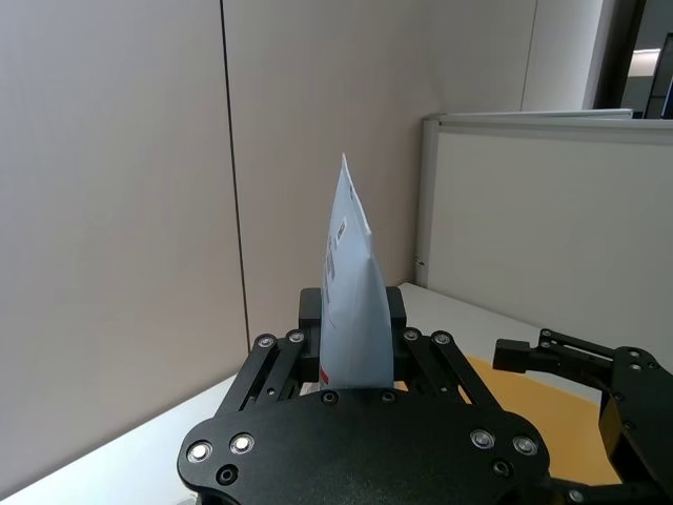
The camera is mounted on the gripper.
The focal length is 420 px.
How far off is the spot at pixel x=260, y=68 from the spot at pixel x=485, y=128 in millimeters? No need to be exact. Say it as you would aloud.
=> four hundred sixty-one millimetres
How far off is the spot at pixel x=260, y=68 from whoever took this picture in millimeters? No need to be exact. Say it as you would aloud.
=> five hundred thirty millimetres
depth of the spot at pixel x=227, y=169
In millimeters, please. No need to be exact. Say it as you would aloud.
=> five hundred forty-nine millimetres
